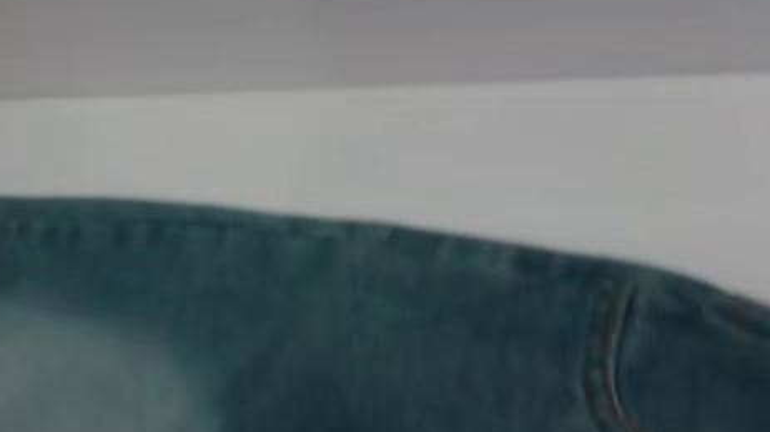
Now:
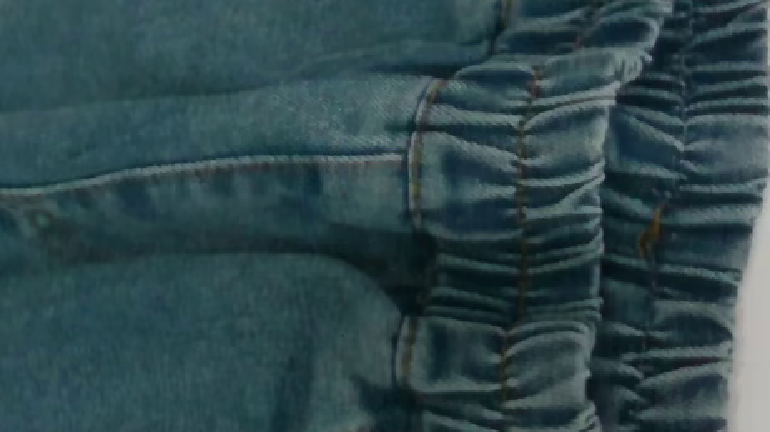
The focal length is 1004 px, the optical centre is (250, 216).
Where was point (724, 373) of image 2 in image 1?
out of view
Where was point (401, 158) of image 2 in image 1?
out of view
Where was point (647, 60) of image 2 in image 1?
out of view
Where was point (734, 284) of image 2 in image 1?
out of view
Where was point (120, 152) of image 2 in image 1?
out of view
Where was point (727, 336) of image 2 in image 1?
out of view
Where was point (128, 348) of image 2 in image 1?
out of view
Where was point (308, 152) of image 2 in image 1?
out of view
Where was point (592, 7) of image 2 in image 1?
out of view
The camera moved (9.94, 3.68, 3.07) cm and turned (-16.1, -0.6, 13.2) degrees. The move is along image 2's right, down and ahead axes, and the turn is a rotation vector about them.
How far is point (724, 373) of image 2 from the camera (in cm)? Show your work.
In image 1: out of view, so can't triangulate
Depth ~ 21.2 cm
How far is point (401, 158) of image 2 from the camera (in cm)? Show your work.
In image 1: out of view, so can't triangulate
Depth ~ 23.8 cm
